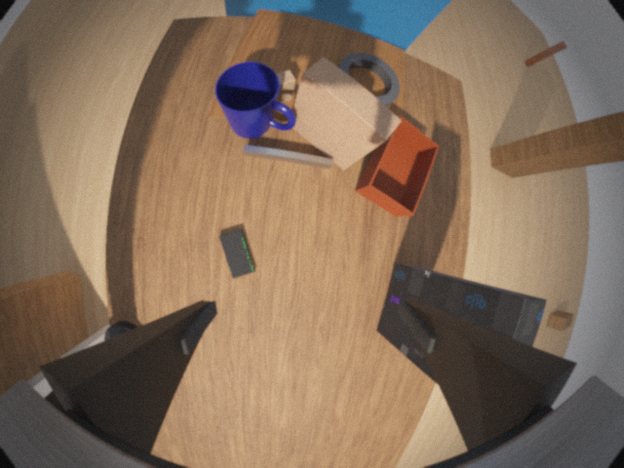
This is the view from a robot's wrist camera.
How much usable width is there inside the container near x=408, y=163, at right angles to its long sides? About 2.8 inches
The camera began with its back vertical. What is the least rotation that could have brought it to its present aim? About 79°
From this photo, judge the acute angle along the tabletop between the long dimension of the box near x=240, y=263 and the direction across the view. About 73°
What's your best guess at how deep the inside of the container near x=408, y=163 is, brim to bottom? About 1.8 inches
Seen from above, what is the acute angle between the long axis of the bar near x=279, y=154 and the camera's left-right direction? About 8°
